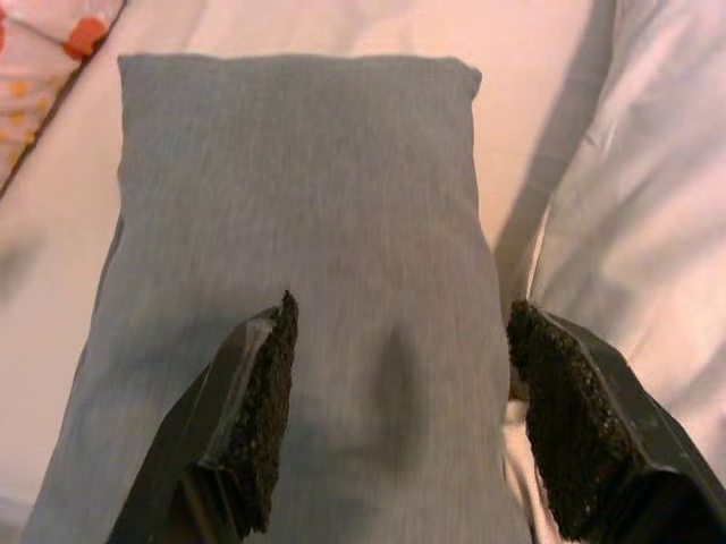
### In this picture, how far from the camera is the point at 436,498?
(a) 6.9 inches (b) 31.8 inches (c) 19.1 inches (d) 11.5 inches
(a) 6.9 inches

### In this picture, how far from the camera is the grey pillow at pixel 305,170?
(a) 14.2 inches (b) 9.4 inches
(b) 9.4 inches

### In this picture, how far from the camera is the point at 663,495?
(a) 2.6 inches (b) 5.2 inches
(a) 2.6 inches

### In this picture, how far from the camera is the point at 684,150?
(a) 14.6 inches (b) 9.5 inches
(b) 9.5 inches

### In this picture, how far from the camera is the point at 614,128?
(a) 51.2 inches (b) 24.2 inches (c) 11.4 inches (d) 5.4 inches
(c) 11.4 inches

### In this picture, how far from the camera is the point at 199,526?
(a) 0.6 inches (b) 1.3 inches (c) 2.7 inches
(c) 2.7 inches

